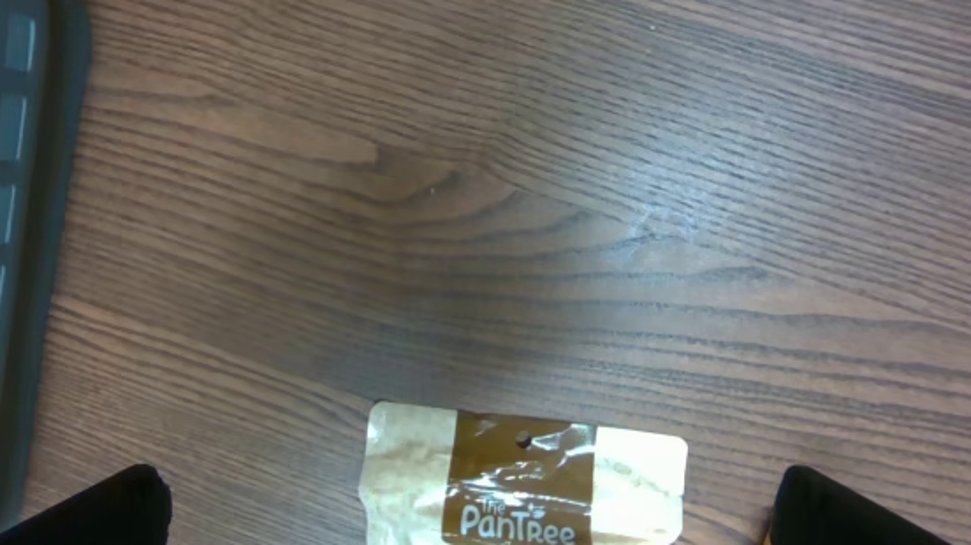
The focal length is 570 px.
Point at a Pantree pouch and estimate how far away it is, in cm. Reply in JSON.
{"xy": [523, 507], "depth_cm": 27.1}
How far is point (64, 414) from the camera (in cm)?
31.2
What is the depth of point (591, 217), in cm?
26.4
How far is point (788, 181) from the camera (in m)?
0.25
